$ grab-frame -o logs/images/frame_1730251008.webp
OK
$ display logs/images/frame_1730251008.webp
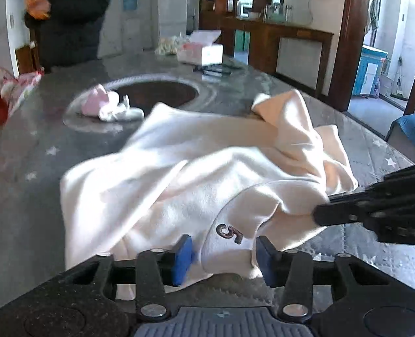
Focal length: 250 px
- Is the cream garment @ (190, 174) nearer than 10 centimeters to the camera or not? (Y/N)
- N
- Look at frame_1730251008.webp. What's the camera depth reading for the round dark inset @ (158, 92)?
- 49.3 centimeters
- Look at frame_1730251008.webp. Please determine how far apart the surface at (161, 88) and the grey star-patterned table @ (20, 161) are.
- 32.8 centimeters
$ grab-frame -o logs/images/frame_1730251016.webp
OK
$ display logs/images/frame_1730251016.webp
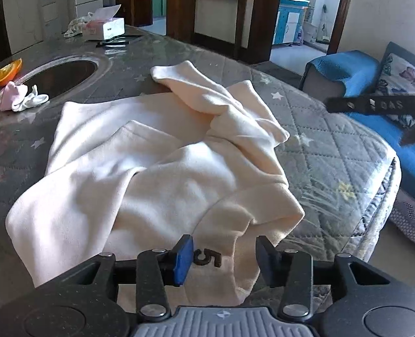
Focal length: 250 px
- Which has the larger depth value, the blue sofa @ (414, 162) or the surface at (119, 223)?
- the blue sofa @ (414, 162)
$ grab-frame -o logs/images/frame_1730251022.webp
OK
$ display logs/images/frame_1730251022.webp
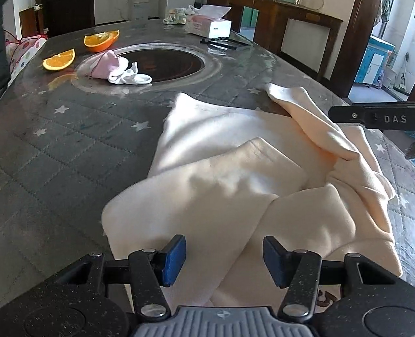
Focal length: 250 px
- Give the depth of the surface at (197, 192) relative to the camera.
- 19.9 centimeters
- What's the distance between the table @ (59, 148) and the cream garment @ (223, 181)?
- 20.4 centimeters
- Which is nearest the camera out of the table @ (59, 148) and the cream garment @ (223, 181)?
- the cream garment
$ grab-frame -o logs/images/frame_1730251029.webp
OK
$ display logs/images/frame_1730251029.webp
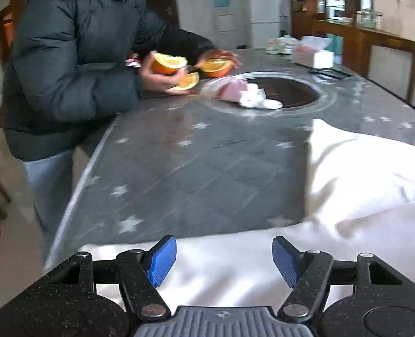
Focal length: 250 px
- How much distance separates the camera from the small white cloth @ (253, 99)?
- 46.5 centimeters
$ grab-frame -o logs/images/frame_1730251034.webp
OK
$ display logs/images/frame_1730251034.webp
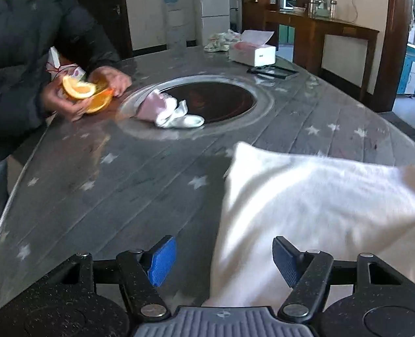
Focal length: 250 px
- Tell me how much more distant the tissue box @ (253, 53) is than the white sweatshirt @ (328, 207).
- 38.4 centimeters
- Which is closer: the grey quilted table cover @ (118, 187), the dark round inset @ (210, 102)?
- the grey quilted table cover
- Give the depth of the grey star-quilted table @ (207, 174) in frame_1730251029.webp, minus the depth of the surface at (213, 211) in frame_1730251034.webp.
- 5.6 centimeters
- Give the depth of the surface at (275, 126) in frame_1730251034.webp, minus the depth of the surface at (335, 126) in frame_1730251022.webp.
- 7.4 centimeters
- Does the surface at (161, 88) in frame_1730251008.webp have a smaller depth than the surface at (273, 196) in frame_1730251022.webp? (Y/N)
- N
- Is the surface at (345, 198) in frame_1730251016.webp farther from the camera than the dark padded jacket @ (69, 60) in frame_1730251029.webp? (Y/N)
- N
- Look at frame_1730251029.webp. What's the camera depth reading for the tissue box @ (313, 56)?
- 64.7 centimeters
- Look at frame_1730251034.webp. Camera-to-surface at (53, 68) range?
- 274.6 centimeters
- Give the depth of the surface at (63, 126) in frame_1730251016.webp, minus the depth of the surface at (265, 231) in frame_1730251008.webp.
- 9.6 centimeters
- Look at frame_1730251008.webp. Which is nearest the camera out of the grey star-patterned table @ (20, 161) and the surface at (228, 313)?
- the surface at (228, 313)
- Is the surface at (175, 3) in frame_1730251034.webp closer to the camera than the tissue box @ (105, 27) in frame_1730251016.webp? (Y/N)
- N
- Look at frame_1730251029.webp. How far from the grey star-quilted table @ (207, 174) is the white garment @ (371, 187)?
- 20.3 centimeters
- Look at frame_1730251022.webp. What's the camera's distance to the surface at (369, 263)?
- 7.5 centimeters
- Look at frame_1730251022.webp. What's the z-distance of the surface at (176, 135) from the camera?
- 26.8 centimeters
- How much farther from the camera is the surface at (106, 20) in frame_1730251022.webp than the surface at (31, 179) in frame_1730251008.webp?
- 315.6 centimeters
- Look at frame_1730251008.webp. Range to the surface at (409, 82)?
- 263.3 centimeters
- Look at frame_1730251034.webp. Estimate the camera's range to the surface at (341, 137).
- 34.3 centimeters
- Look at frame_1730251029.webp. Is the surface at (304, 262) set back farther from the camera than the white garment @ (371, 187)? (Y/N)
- N
